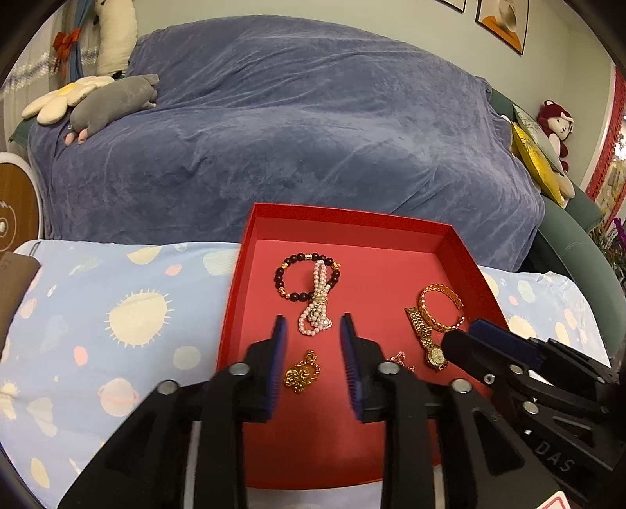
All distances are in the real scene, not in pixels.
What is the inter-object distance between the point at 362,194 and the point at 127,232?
0.759m

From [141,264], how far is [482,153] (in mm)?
1204

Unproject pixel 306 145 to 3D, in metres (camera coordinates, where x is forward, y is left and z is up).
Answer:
(0.578, 0.020, 0.305)

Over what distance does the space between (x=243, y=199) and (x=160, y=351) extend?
524mm

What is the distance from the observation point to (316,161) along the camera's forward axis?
0.593 meters

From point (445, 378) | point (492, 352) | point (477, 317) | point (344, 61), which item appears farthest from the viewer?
point (344, 61)

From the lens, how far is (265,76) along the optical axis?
73.2 cm

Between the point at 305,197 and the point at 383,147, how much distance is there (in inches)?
10.56

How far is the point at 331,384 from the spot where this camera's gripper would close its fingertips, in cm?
7.3

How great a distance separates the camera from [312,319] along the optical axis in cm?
20.2

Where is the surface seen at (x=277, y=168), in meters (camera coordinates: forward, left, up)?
(0.590, 0.094, 0.246)

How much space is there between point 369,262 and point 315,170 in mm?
416

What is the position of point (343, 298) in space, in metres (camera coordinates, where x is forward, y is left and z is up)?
(0.231, -0.028, -0.034)

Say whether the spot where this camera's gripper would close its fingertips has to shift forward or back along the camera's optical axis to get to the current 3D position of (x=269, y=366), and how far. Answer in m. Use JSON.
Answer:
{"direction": "back", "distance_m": 0.049}

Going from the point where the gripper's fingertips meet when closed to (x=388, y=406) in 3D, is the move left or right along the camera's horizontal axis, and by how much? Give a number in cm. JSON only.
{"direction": "right", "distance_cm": 2.4}

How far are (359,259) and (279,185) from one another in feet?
1.379

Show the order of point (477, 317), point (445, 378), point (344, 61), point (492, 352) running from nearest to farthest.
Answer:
1. point (492, 352)
2. point (445, 378)
3. point (477, 317)
4. point (344, 61)

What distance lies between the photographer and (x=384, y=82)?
79.7cm

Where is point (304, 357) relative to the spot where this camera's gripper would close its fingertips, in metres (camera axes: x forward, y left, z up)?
(0.054, 0.007, -0.041)

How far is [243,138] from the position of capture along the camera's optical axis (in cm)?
55.5

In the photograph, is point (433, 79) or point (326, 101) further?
point (433, 79)

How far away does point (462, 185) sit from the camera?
0.654m

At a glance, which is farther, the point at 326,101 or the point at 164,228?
the point at 326,101

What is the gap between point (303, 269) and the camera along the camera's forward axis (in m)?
0.249

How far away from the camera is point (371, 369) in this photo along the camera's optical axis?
0.079 metres

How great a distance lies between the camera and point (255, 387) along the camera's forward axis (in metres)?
0.072
